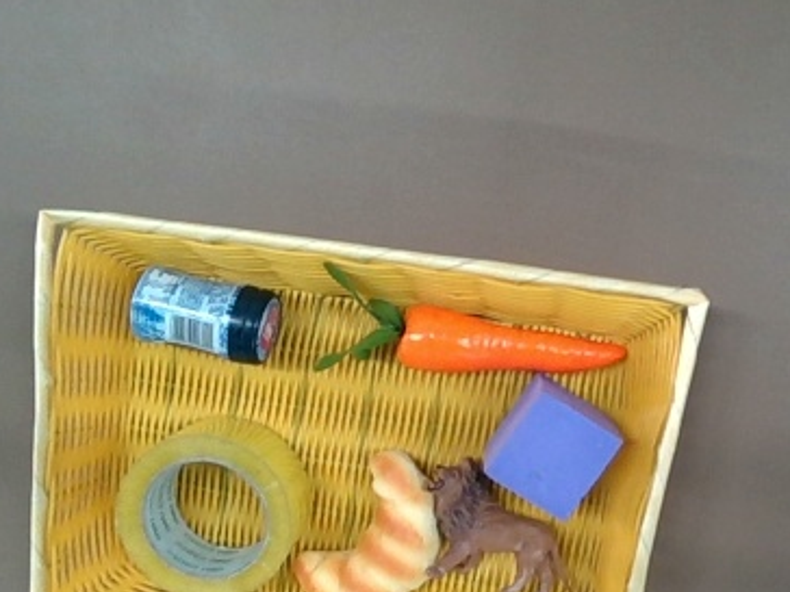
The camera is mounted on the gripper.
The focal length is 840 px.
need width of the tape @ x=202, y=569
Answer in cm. 12 cm wide.
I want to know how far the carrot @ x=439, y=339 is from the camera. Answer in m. It's about 0.52 m away.
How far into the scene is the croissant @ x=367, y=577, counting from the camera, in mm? Depth: 549 mm.
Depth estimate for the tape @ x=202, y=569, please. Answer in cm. Around 54 cm.
